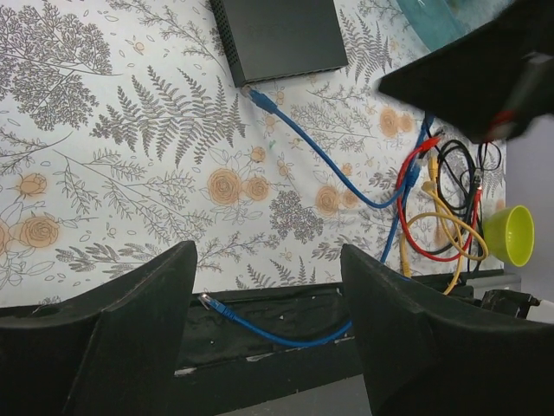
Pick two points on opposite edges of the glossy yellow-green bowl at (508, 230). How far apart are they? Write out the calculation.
Real size ≈ 9.7 cm
Opposite edges: (508, 208), (508, 263)
Size in pixels = 263 - 208 = 55 px
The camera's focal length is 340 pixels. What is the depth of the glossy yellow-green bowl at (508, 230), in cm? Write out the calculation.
Distance from the camera = focal length * real size / size in pixels = 340 * 9.7 / 55 = 60.0 cm
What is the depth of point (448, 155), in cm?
59.3
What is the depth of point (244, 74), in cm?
35.4
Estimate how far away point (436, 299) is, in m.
0.09
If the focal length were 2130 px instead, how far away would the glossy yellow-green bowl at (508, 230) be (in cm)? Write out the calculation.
Distance from the camera = focal length * real size / size in pixels = 2130 * 9.7 / 55 = 375.7 cm
